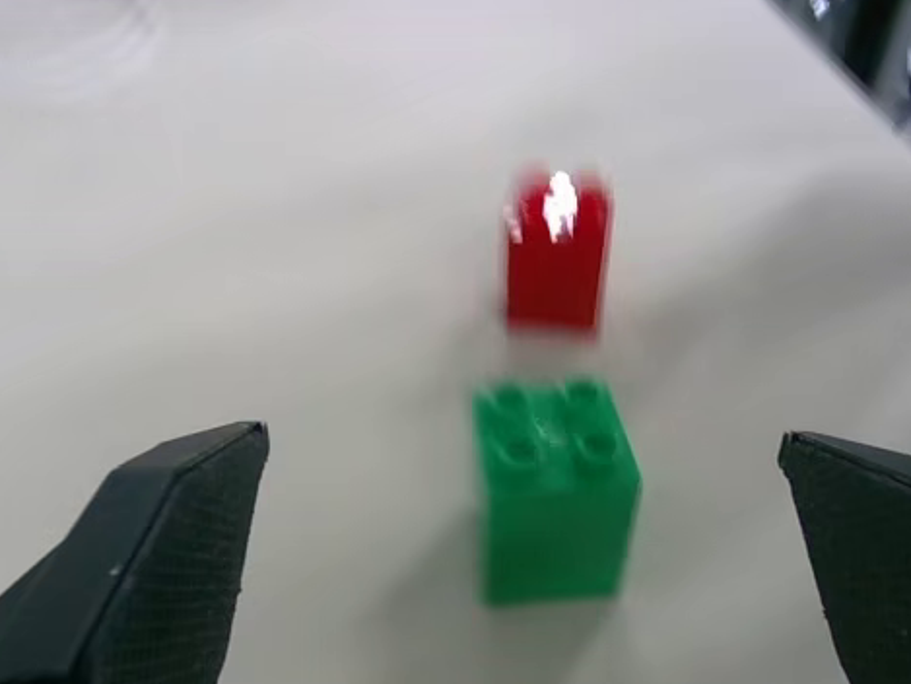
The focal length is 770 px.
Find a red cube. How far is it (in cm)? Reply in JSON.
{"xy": [560, 212], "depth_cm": 23.5}
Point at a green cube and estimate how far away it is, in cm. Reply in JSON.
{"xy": [560, 475], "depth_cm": 15.5}
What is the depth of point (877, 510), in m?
0.08
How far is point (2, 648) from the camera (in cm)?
5.8
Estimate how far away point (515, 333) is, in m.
0.26
